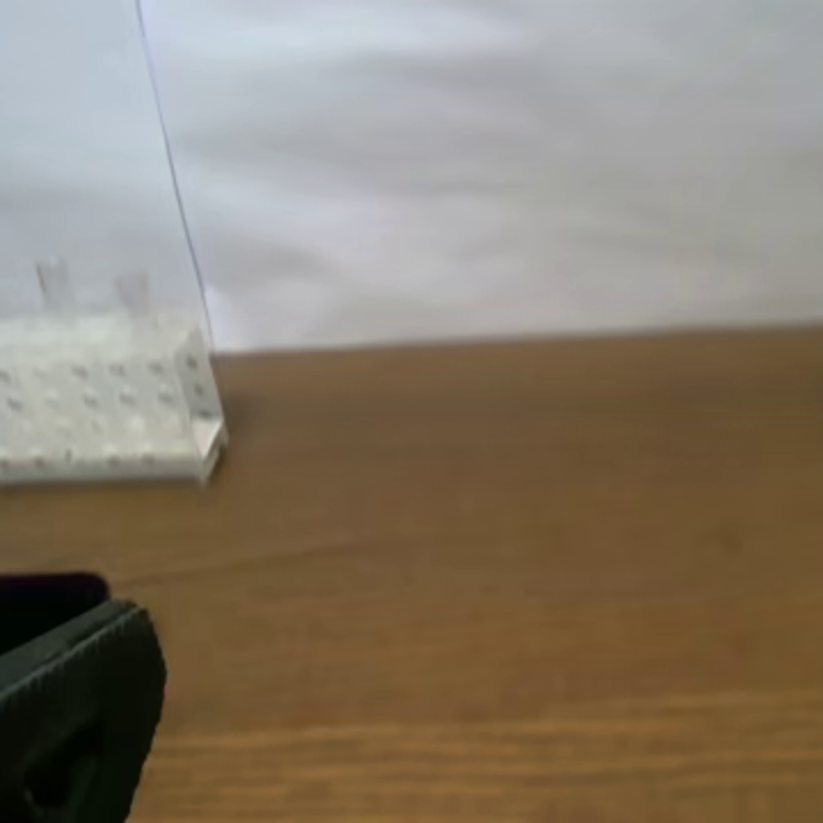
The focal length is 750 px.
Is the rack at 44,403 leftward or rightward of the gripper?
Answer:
left
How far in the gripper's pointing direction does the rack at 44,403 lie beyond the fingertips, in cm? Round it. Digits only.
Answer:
28
